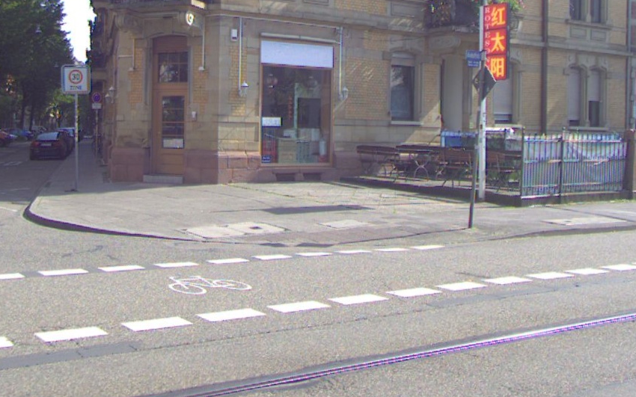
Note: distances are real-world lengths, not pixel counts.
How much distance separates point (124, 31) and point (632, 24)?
20545 mm

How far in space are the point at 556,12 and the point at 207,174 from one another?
1506 cm

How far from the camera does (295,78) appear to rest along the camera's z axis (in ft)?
68.2

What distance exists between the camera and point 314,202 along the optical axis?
48.4 ft

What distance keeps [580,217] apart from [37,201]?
10.2 m

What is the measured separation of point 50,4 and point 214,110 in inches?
1914

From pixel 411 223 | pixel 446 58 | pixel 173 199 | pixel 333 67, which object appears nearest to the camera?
pixel 411 223

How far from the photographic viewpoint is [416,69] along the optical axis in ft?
76.5

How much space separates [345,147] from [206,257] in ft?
42.5

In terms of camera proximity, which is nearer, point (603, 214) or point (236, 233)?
point (236, 233)

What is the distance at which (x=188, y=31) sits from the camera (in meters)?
18.6

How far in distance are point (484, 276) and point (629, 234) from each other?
530cm

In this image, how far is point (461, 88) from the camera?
2478 cm

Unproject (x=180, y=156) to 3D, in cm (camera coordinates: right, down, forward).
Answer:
(-354, -101, 1876)

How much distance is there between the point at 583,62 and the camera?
2828 cm

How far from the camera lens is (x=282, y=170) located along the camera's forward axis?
20049mm

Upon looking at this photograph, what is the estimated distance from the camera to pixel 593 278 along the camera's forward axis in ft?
27.6

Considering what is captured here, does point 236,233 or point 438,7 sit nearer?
point 236,233

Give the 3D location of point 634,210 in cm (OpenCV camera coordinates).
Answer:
(611, 17, 1590)

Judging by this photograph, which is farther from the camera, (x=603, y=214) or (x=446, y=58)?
(x=446, y=58)

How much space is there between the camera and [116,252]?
8767mm

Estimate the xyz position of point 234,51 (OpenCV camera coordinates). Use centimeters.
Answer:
(-216, -363, 1881)

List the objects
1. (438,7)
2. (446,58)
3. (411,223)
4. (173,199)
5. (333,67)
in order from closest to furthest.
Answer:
1. (411,223)
2. (173,199)
3. (333,67)
4. (438,7)
5. (446,58)
